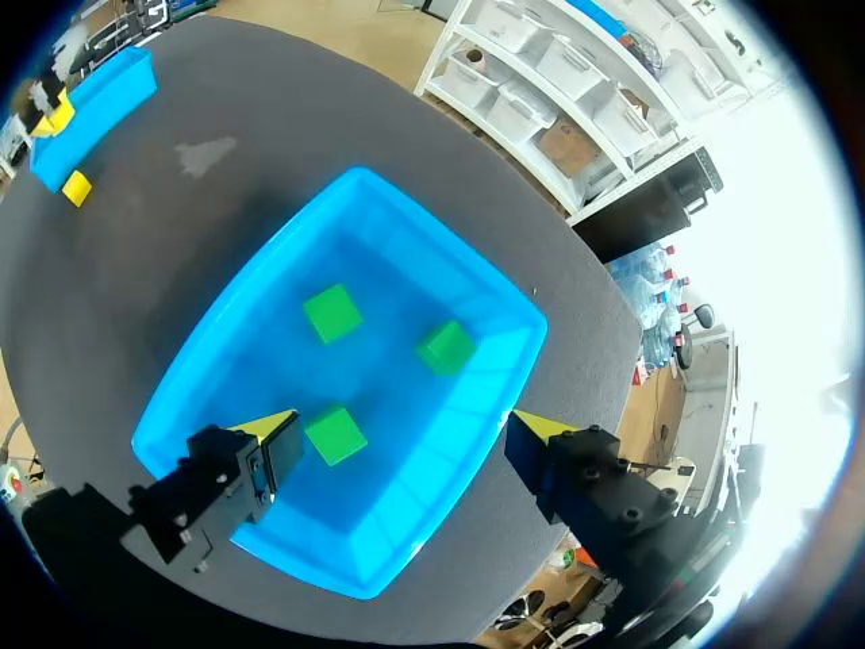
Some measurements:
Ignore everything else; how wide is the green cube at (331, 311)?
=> About 2.9 centimetres, judging by the image.
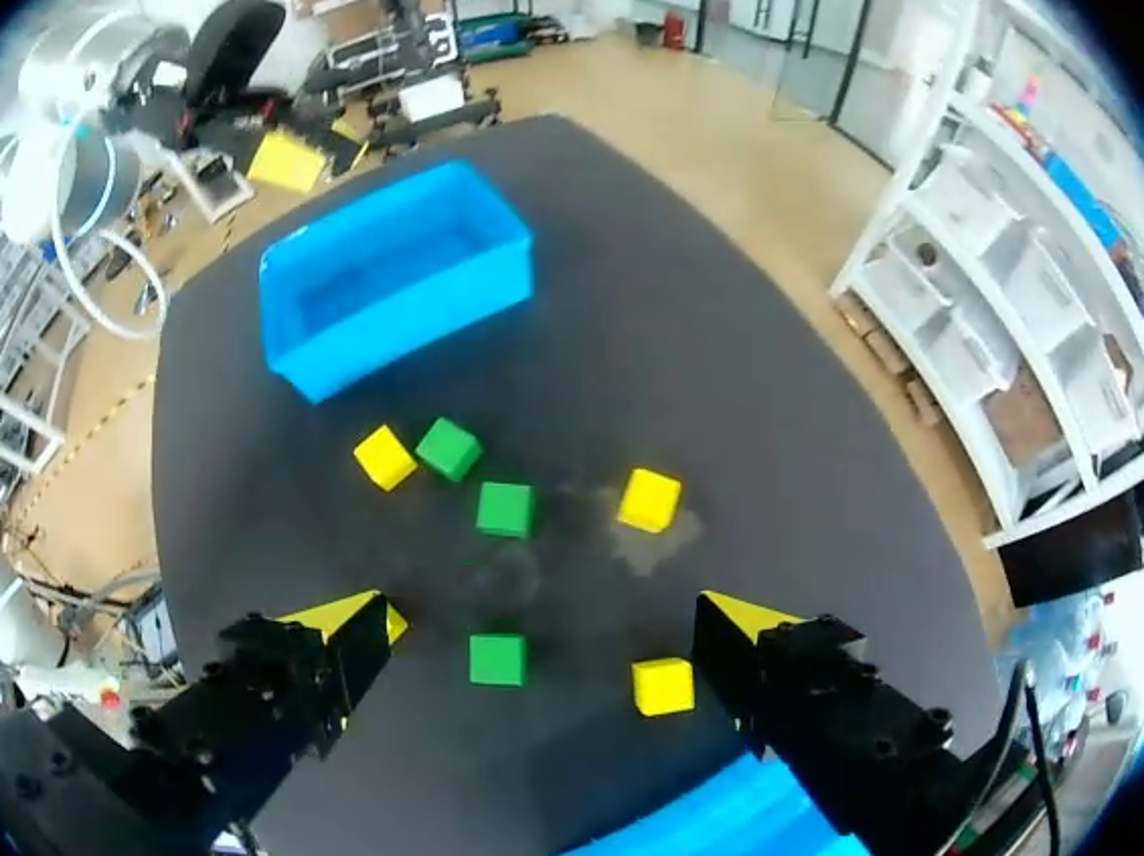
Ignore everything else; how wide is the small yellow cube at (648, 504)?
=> About 3.2 centimetres, judging by the image.
